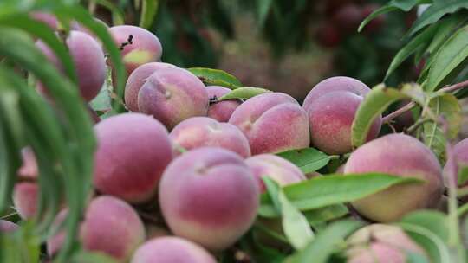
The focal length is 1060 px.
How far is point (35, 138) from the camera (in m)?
0.684
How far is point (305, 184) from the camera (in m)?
0.778
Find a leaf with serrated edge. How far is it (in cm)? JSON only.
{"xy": [306, 158], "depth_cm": 86.9}
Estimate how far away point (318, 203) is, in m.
0.771
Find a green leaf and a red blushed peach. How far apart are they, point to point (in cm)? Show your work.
Green leaf: at (333, 190), depth ~ 77.8 cm
Red blushed peach: at (209, 197), depth ~ 71.3 cm
Offset across the image ~ 9.0 cm
Depth offset = 77.8 - 71.3 = 6.5 cm
Distance = sqrt(offset across the image**2 + depth offset**2) = sqrt(9.0**2 + 6.5**2) = 11.1 cm
